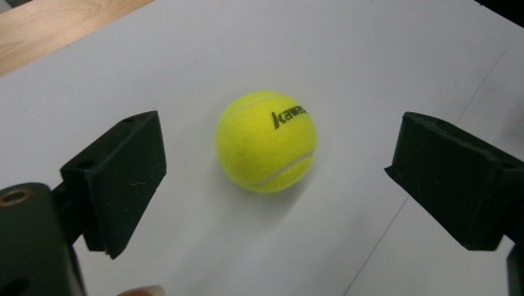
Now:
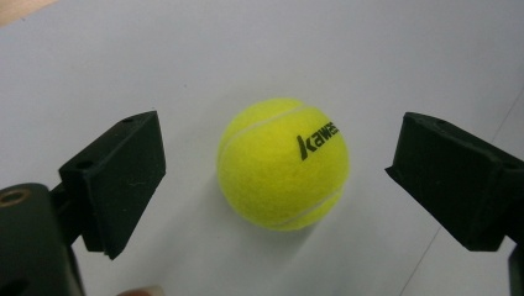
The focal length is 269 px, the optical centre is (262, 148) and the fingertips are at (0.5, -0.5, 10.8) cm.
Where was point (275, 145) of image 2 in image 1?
[256, 119]
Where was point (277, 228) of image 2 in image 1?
[261, 188]
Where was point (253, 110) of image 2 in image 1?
[241, 98]
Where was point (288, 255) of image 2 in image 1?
[275, 219]
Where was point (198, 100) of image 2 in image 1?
[201, 101]
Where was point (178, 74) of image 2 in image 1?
[185, 82]
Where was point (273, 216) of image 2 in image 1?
[256, 173]
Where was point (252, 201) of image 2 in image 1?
[240, 162]
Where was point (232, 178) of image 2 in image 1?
[226, 146]
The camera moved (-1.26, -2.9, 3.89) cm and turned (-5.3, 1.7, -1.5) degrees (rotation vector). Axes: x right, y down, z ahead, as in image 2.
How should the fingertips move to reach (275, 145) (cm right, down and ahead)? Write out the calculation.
Same point in image 1: (256, 119)
Lens distortion: small
With the camera's turn undone = (256, 119) rotated by (5.3, -1.7, 1.5) degrees = (249, 93)
Shift in y = 93 - 145 = -52 px
Pixels from centre = 93 - 148 = -55 px
Depth = (focal length · move down - pixels from centre · move ahead) / shift = (269 · (-2.9) - (-55) · 3.89) / (-52) = (-780.1 - (-213.95)) / (-52) = -566.15 / (-52) = 10.9 cm
Right of the camera = (x - centre x) · depth / focal length = (275 - 262) · 10.9 / 269 = 0.5 cm
Down from the camera = (y - centre y) · depth / focal length = (145 - 148) · 10.9 / 269 = -0.1 cm
From the fingertips = (right, down, depth) - fingertips = (0.5, -0.1, 10.9) - (0.5, -0.5, 10.8) = (0.0, 0.4, 0.1) cm
If I closed now, would that point be between the fingertips? yes
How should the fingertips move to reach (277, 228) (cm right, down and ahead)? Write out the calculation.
Same point in image 1: (261, 188)
Lens distortion: small
With the camera's turn undone = (261, 188) rotated by (5.3, -1.7, 1.5) degrees = (252, 163)
Shift in y = 163 - 228 = -65 px
Pixels from centre = 163 - 148 = 15 px
Depth = (focal length · move down - pixels from centre · move ahead) / shift = (269 · (-2.9) - 15 · 3.89) / (-65) = (-780.1 - 58.35) / (-65) = -838.45 / (-65) = 12.9 cm
Right of the camera = (x - centre x) · depth / focal length = (277 - 262) · 12.9 / 269 = 0.7 cm
Down from the camera = (y - centre y) · depth / focal length = (228 - 148) · 12.9 / 269 = 3.8 cm
From the fingertips = (right, down, depth) - fingertips = (0.7, 3.8, 12.9) - (0.5, -0.5, 10.8) = (0.2, 4.3, 2.1) cm
If I closed now, would that point be between the fingertips? no
